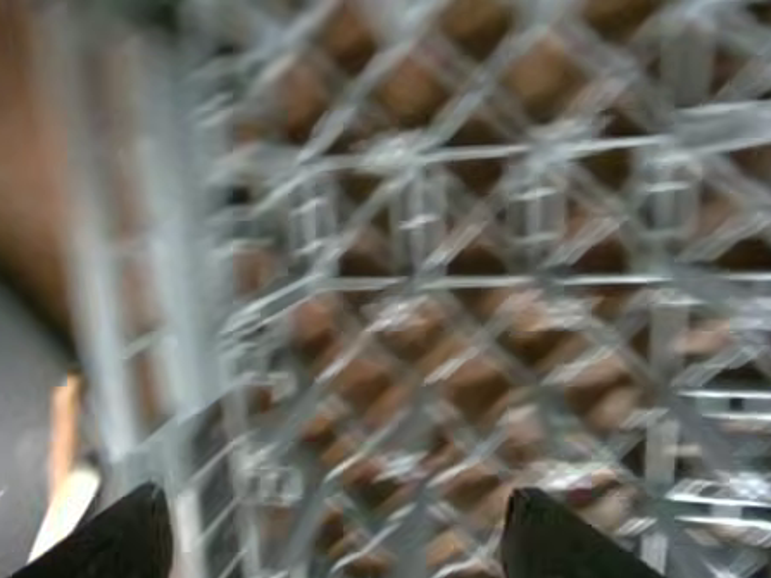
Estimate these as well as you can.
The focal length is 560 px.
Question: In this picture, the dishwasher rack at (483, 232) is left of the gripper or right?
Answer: Looks like right.

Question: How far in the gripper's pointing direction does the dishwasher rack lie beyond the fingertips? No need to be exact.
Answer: I'd say 17 centimeters.

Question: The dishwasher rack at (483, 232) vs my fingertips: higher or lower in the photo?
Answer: In the photo, the dishwasher rack at (483, 232) appears higher than the fingertips.

